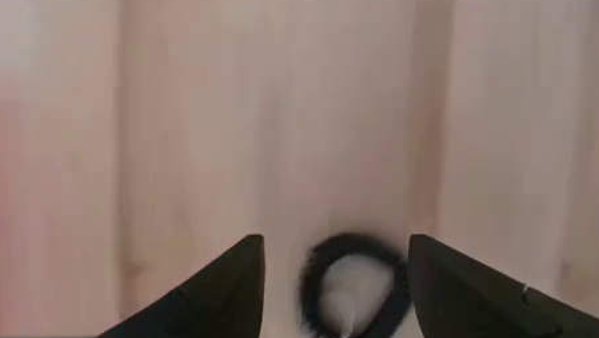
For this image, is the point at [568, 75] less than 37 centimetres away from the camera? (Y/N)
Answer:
Y
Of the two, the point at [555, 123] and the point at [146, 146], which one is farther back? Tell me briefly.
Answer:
Farther: the point at [146, 146]
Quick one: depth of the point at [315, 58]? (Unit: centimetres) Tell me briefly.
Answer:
Depth: 17.7 centimetres.
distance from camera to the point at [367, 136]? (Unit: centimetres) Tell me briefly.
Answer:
Approximately 17.5 centimetres.
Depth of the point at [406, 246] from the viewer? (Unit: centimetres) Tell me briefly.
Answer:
Maybe 17.5 centimetres.
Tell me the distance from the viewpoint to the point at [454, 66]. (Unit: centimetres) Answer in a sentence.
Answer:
The depth is 16.7 centimetres.
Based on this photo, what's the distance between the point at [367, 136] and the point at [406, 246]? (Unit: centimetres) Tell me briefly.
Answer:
Close to 4.7 centimetres.
